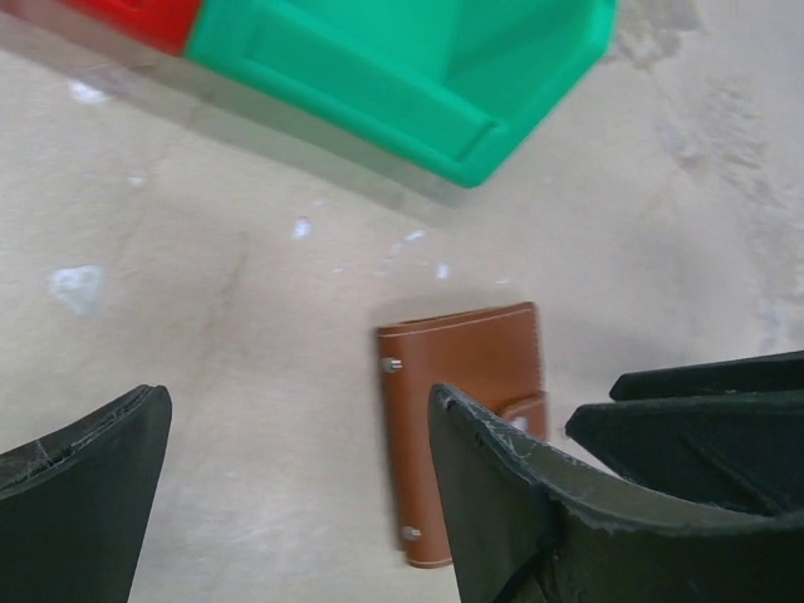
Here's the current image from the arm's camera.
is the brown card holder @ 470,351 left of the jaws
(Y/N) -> N
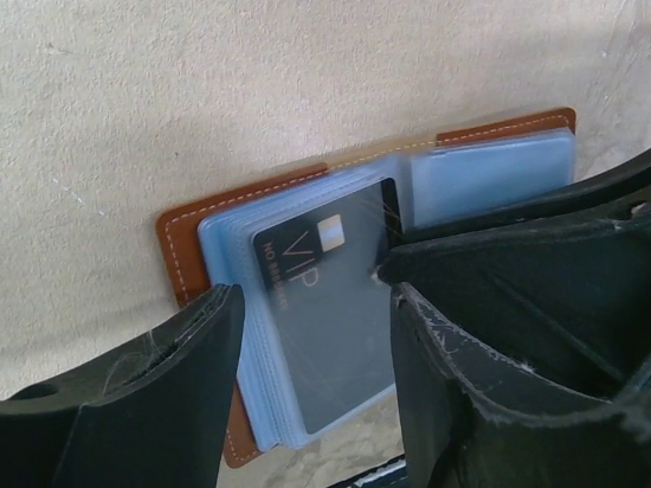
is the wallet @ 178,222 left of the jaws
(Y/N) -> Y
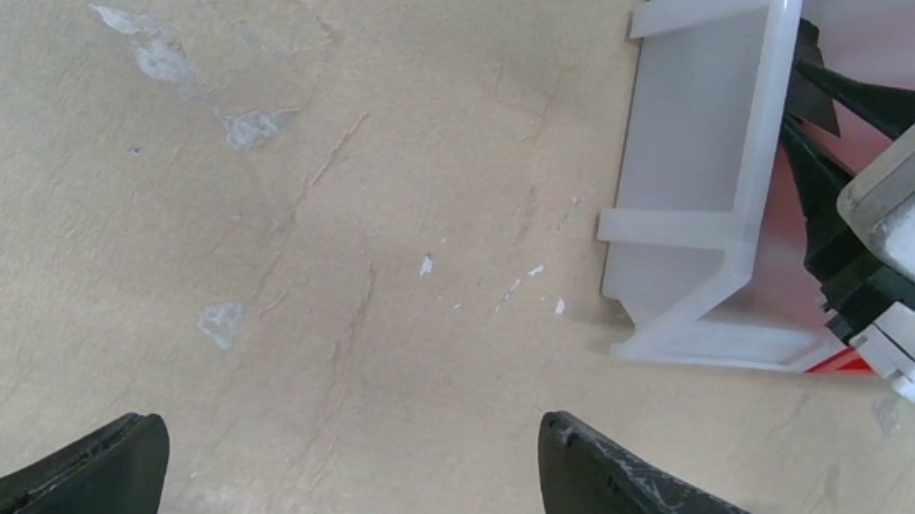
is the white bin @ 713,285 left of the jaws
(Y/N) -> N
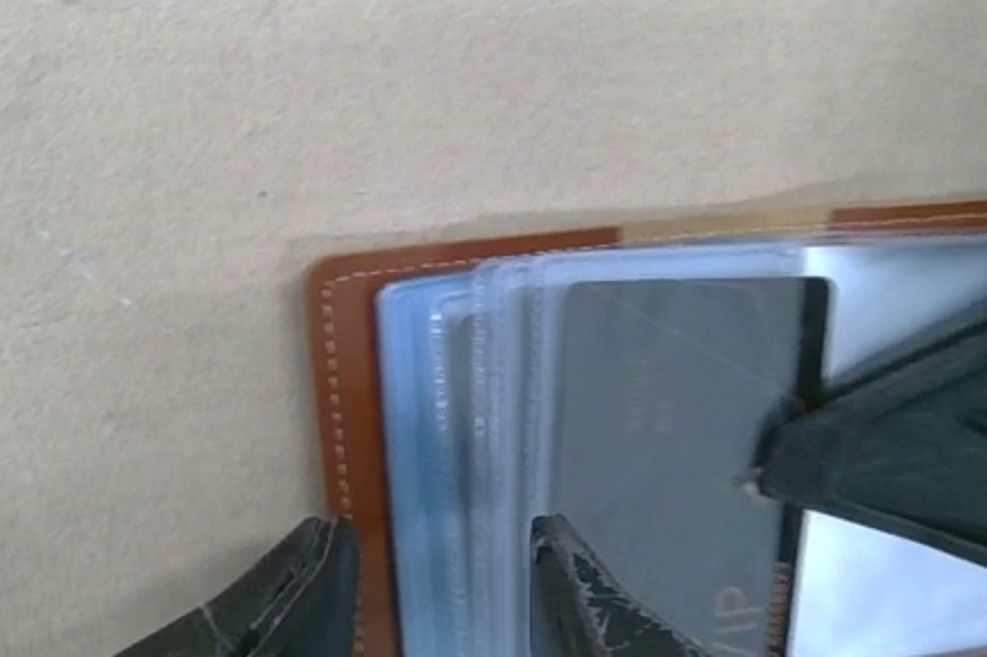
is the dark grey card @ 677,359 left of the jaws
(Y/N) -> N
